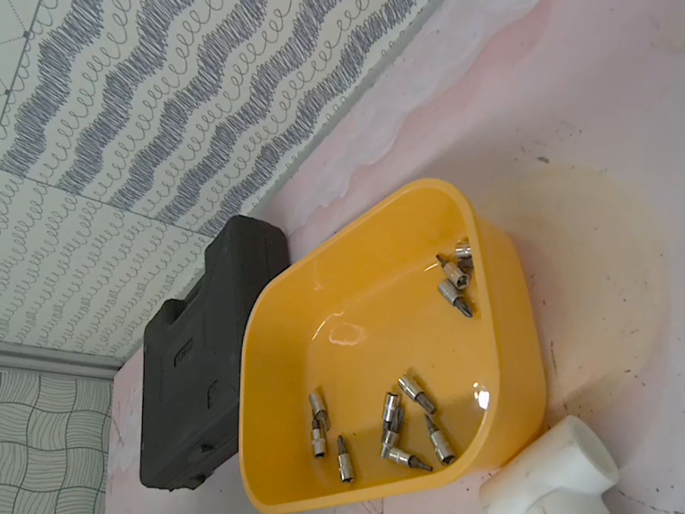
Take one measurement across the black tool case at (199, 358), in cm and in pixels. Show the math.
Actual size: about 27.0 cm
Endpoints: (163, 488), (239, 216)
Size in pixels = sqrt((239 - 163)^2 + (488 - 216)^2) = 282 px
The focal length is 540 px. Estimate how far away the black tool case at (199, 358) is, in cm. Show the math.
Distance = focal length * actual size / size in pixels = 540 * 27.0 / 282 = 51.7 cm
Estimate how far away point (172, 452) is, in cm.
51.6
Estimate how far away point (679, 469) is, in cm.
24.2
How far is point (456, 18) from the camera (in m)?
0.430
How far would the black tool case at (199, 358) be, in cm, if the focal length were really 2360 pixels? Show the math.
Distance = focal length * actual size / size in pixels = 2360 * 27.0 / 282 = 226.0 cm
